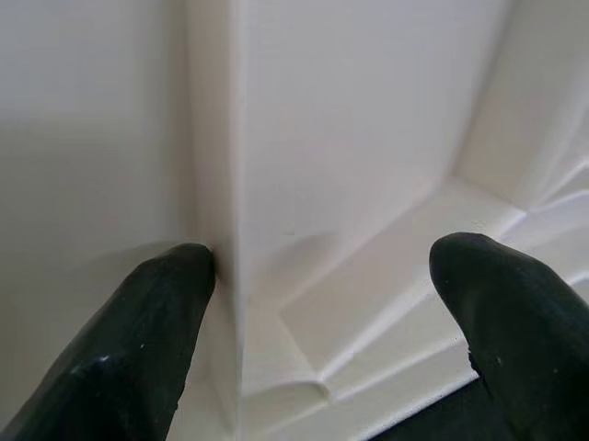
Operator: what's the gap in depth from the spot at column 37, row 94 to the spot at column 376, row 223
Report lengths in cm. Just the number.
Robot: 7.2
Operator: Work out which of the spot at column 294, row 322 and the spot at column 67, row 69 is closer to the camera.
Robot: spot at column 67, row 69
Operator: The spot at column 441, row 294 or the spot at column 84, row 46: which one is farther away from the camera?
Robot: spot at column 441, row 294
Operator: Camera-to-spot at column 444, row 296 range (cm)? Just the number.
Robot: 9.5
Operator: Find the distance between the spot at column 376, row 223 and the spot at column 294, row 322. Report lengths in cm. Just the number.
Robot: 4.8
